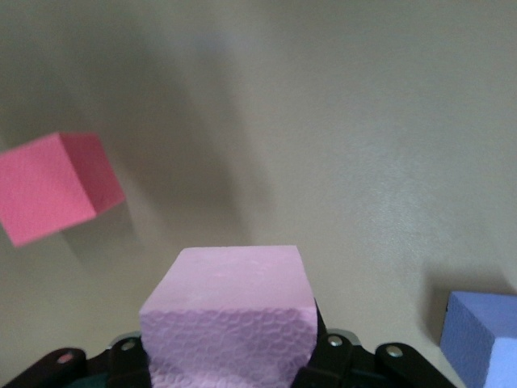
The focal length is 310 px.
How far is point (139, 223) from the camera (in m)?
0.275
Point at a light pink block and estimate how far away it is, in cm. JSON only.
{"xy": [229, 319], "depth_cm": 10.8}
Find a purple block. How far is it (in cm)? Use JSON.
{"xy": [478, 343], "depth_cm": 22.4}
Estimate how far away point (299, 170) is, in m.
0.254
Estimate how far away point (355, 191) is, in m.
0.254
